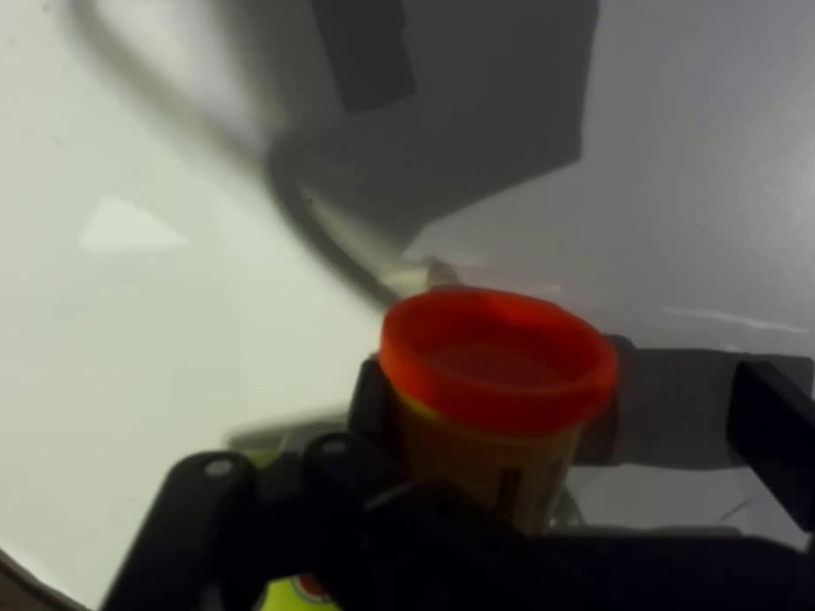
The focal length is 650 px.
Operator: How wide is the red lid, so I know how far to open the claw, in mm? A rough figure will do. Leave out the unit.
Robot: 50
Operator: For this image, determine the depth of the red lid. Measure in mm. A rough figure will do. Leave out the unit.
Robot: 149
